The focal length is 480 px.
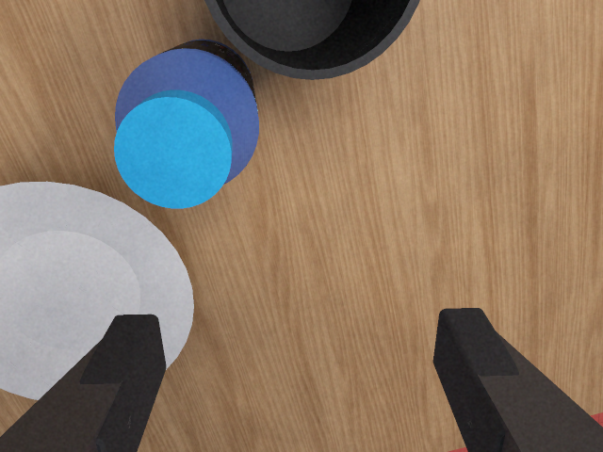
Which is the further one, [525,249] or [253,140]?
[525,249]

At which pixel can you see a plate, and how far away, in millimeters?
(79,280), 267 millimeters

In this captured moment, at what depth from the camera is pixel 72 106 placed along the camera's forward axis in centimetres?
23.4

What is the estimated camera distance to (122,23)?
0.221 meters

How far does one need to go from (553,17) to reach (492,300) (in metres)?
0.169

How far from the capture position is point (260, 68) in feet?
0.775

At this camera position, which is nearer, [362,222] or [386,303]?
[362,222]

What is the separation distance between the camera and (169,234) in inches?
10.48

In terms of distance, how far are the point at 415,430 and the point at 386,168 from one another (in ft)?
0.670

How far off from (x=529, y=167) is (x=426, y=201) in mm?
62

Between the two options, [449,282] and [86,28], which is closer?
[86,28]

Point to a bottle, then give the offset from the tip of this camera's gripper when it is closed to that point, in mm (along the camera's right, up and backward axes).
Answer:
[185, 126], offset (-29, 49, -26)

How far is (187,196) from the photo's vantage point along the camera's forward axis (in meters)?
0.130

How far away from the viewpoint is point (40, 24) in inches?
8.57

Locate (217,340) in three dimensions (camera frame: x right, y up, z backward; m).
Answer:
(-0.053, -0.072, -0.298)

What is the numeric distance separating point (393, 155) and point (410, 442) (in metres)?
0.221

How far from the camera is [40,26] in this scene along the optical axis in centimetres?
21.8

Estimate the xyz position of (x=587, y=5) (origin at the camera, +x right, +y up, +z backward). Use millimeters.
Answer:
(145, 112, -242)

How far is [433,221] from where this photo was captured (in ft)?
0.924
